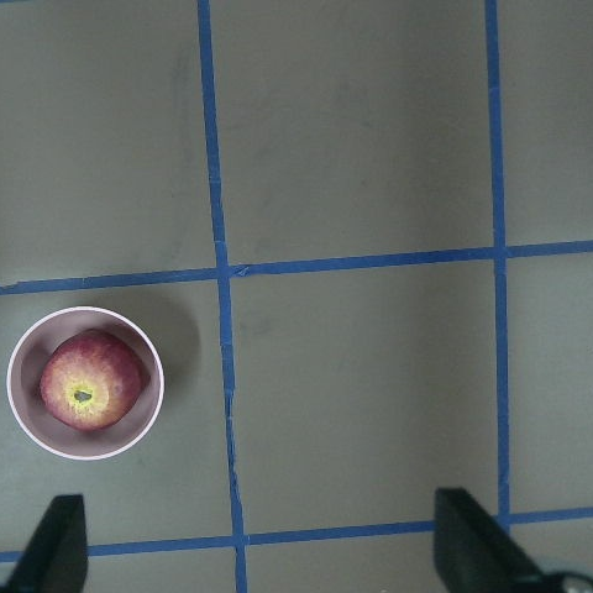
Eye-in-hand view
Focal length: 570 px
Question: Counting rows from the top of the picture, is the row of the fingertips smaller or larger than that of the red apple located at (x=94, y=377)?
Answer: larger

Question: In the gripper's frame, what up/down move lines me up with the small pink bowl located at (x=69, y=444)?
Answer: down by 9.2 centimeters

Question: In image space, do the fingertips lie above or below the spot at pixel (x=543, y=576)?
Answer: above

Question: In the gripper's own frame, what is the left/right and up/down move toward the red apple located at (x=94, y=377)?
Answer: left by 10.8 centimeters, then down by 3.4 centimeters

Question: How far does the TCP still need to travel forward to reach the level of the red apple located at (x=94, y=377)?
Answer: 28.5 centimeters

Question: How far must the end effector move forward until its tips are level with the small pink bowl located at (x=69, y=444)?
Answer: 29.6 centimeters

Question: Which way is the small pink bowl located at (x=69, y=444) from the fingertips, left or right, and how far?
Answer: left by 13.2 centimeters

